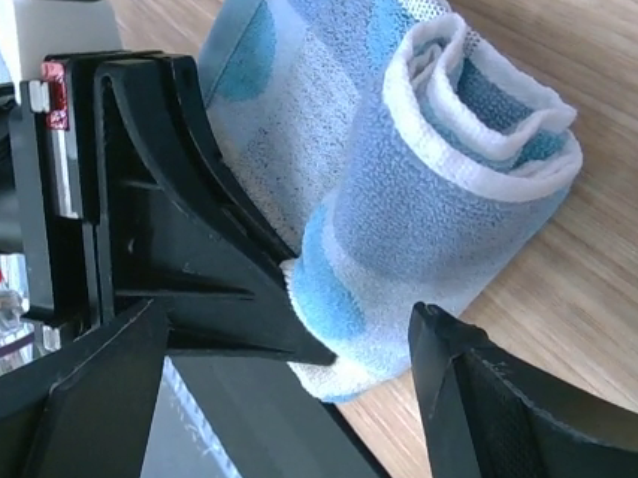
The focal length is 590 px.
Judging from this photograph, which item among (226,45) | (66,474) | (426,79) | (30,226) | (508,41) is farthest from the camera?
(226,45)

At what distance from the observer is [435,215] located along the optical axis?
140 mm

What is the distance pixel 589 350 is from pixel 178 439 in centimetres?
33.4

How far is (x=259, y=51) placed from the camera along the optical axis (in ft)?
0.72

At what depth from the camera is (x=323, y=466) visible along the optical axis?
27.6 centimetres

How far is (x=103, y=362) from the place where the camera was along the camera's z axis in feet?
0.33

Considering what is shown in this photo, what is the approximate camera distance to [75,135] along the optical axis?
0.569 feet

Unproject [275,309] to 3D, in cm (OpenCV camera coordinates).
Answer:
(-1.5, 2.5, 20.3)

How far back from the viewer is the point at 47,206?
0.18 meters

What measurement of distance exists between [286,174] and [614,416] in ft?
0.53

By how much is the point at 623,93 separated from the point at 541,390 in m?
0.09

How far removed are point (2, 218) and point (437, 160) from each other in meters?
0.15

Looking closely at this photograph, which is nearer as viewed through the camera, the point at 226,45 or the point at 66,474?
the point at 66,474

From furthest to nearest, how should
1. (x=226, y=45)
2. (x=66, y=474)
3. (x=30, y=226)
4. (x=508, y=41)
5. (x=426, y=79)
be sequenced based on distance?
(x=226, y=45), (x=30, y=226), (x=508, y=41), (x=426, y=79), (x=66, y=474)

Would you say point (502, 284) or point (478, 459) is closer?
point (478, 459)

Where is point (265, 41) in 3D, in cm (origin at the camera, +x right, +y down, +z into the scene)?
(-2.0, -7.3, 21.7)

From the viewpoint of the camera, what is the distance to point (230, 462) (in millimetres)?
355

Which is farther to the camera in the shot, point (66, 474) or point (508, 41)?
point (508, 41)

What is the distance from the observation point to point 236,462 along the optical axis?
1.140 ft

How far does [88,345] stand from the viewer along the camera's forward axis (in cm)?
10.8

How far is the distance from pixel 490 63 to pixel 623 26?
0.03 meters

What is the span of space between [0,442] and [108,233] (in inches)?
5.08

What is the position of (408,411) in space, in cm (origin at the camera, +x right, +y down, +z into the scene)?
(3.4, 6.6, 22.6)
